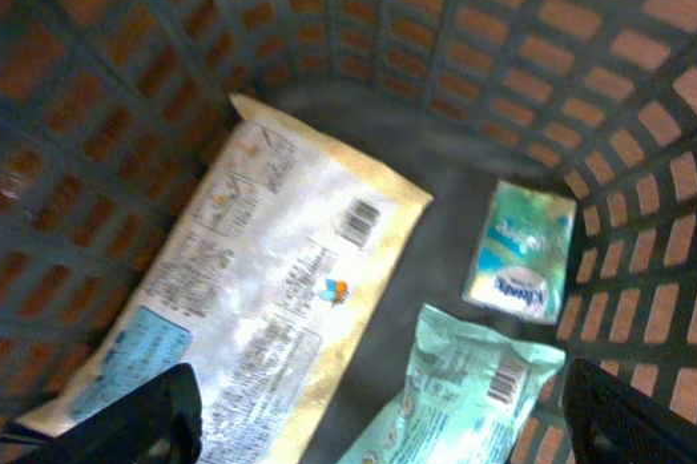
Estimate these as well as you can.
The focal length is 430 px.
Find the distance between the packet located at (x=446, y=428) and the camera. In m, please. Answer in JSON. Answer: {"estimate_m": 0.221}
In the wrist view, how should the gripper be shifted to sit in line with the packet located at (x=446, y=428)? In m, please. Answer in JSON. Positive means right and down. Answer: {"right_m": 0.032, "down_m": 0.116}
